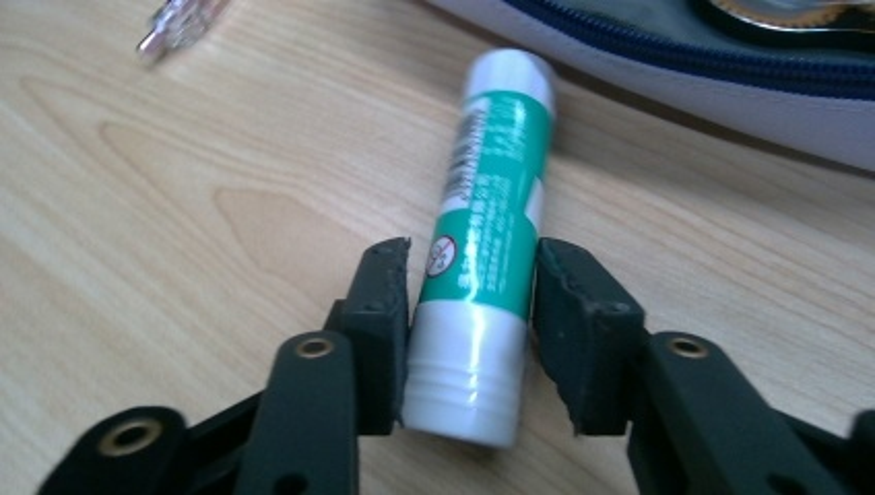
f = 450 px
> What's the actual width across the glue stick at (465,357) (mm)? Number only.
21
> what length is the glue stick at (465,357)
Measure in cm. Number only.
9.2
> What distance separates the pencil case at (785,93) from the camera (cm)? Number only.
9.7
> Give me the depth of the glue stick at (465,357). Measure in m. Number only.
0.093
